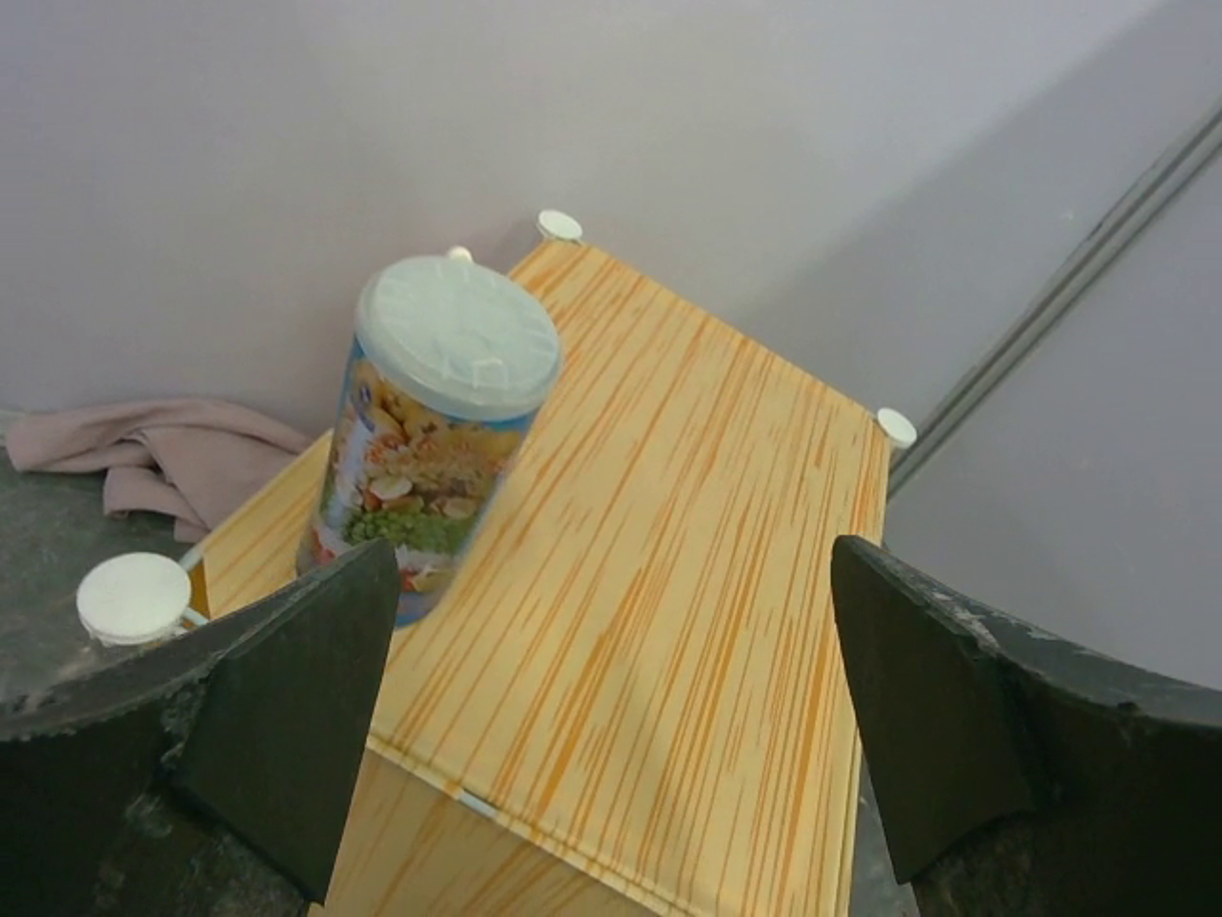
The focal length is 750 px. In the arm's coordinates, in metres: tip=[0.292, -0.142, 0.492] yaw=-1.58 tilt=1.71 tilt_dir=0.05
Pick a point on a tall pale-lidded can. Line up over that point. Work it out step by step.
Tall pale-lidded can: at (443, 430)
Going straight down, the gripper lands at: (416, 863)
Offset right in the picture ~ -0.035 m, ignoring height (the point only appears right of the landing spot because of the viewpoint)
Offset up in the picture ~ 0.078 m
Picture right, in the arm's axes = (cos(yaw), sin(yaw)) = (cos(-1.58), sin(-1.58)) = (-0.009, -1.000)
Picture up, in the arm's axes = (-sin(yaw), cos(yaw)) = (1.000, -0.009)
Move = offset right * picture right + offset up * picture up = -0.035 * (-0.009, -1.000) + 0.078 * (1.000, -0.009) = (0.078, 0.034) m
New position = tip + move = (0.292, -0.142) + (0.078, 0.034) = (0.370, -0.108) m
Distance to move = sqrt(0.078**2 + 0.034**2) = 0.085 m
Lined up before the move (within 0.02 m)? 0.085 >= 0.02, so no
